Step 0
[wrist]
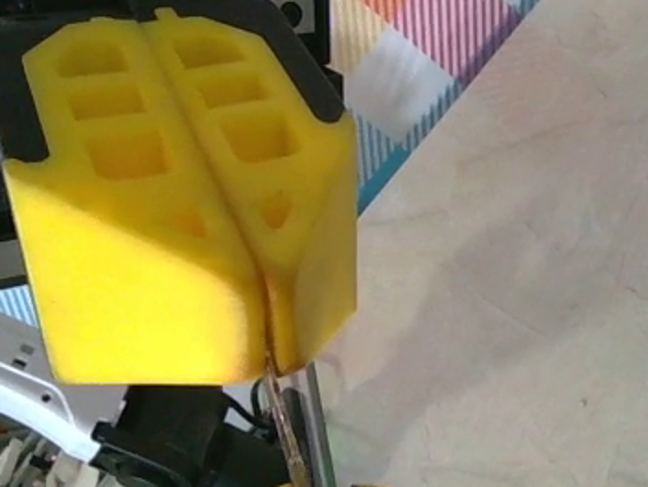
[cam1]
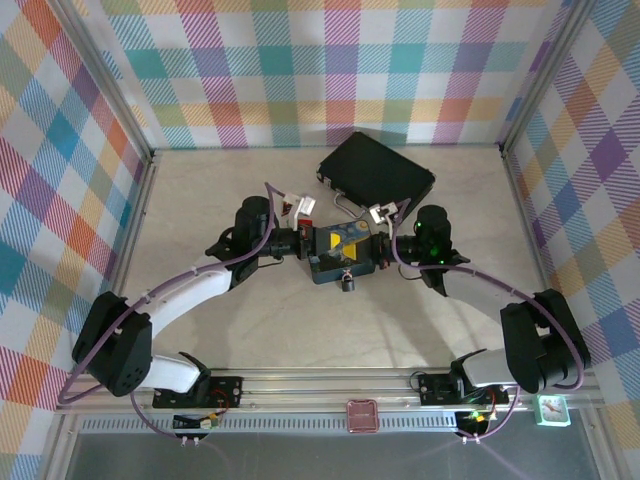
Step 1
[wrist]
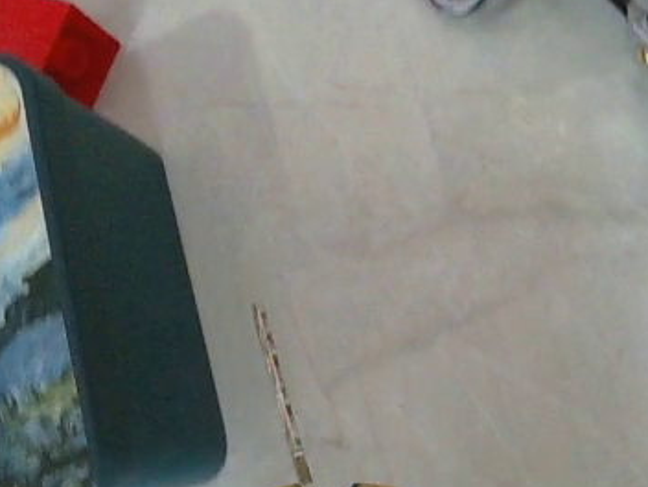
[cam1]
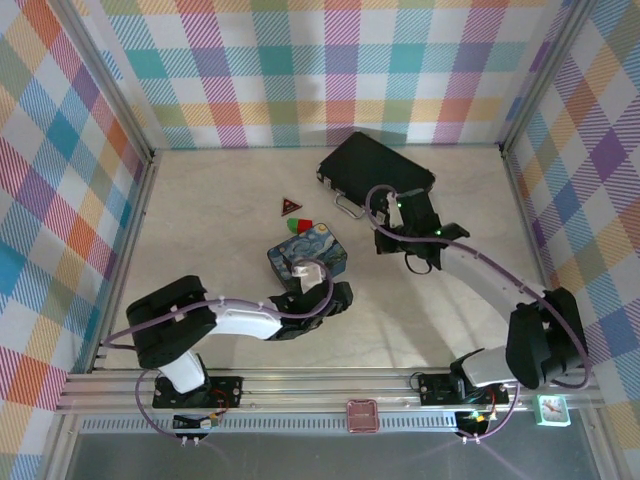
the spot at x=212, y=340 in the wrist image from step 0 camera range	9 cm.
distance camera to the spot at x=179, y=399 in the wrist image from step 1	21 cm.
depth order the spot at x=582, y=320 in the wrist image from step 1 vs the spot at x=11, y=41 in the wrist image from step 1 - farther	The spot at x=11, y=41 in the wrist image from step 1.
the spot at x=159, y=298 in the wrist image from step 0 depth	9 cm.
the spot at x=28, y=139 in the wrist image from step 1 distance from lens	19 cm.
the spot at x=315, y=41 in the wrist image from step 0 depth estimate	17 cm.
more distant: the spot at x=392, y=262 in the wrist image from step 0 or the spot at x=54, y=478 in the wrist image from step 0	The spot at x=54, y=478 in the wrist image from step 0.
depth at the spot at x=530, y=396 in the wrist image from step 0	38 cm.
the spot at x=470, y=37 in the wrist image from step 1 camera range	24 cm.
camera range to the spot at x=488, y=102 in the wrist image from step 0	62 cm.
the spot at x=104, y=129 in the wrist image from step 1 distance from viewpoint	23 cm.
